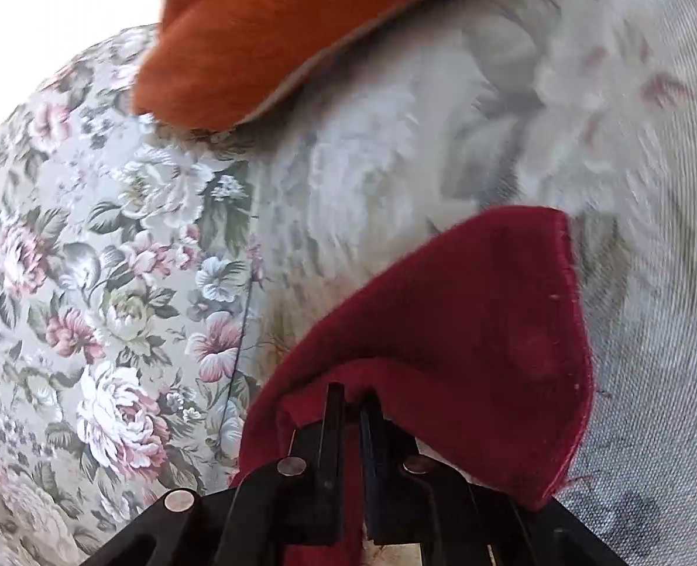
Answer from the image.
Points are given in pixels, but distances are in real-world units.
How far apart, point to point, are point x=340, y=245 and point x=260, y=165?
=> ~169 mm
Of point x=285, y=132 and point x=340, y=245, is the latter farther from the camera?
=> no
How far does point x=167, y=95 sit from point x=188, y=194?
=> ~112 mm
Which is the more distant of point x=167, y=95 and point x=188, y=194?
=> point x=188, y=194
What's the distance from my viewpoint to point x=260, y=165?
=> ~312 mm
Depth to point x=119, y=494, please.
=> ~282 mm
